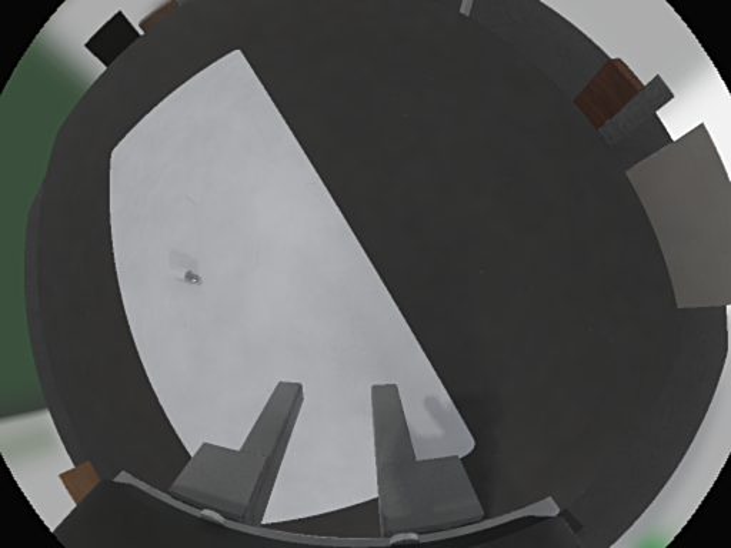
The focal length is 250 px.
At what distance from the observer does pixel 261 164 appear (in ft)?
0.774

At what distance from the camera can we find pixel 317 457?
20.0 cm

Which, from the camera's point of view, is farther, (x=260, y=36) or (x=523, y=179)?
(x=260, y=36)

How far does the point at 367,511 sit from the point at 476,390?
0.182 metres

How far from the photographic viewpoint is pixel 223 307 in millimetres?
220

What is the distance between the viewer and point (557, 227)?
217 millimetres

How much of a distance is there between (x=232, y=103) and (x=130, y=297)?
289mm

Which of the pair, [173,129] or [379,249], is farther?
[173,129]

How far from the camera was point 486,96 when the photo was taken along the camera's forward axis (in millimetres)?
239

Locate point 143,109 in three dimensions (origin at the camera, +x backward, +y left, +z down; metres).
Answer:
(-0.271, 0.421, -0.313)

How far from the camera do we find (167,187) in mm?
241

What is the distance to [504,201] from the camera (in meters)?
0.222

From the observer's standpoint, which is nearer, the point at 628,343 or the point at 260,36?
the point at 628,343

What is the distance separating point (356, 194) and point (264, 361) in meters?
0.178

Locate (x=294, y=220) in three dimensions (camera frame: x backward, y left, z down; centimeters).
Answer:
(-22.7, 6.6, -5.0)

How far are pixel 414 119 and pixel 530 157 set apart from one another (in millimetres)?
141

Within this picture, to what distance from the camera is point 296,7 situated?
0.932 feet
